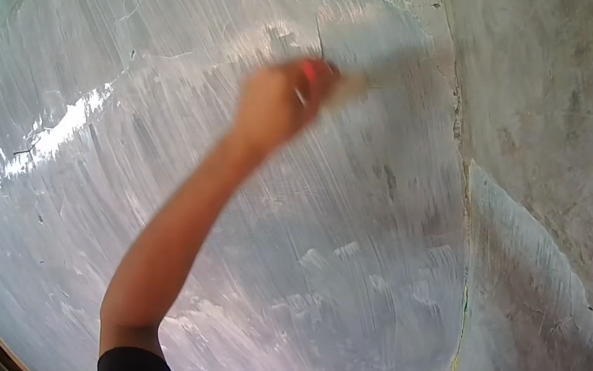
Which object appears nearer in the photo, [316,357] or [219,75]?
[219,75]

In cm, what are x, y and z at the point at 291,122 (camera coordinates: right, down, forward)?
(-0.6, -6.1, 29.1)

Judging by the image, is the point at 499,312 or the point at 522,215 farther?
the point at 499,312

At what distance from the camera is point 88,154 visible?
494 mm

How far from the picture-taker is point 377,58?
15.71 inches

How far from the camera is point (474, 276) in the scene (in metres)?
0.512

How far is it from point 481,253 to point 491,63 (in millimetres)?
339

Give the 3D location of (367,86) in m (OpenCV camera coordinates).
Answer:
(0.102, -0.144, 0.419)

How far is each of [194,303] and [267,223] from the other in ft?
0.963

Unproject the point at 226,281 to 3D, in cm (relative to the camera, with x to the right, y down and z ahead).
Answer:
(-14.7, 19.7, 59.4)

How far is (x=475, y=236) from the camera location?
18.97 inches

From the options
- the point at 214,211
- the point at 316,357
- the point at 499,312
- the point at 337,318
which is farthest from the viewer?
the point at 316,357

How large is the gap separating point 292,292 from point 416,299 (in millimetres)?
266

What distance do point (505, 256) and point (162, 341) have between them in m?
0.831

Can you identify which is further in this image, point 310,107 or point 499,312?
point 499,312

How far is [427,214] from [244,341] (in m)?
0.525

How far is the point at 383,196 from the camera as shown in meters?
0.489

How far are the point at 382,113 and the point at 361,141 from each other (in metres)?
0.054

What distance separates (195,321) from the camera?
65.9 centimetres

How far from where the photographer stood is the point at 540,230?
269 millimetres

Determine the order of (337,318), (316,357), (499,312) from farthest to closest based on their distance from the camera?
(316,357) > (337,318) > (499,312)

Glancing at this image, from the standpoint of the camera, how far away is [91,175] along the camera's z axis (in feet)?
1.680

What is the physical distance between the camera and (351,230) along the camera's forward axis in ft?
1.712
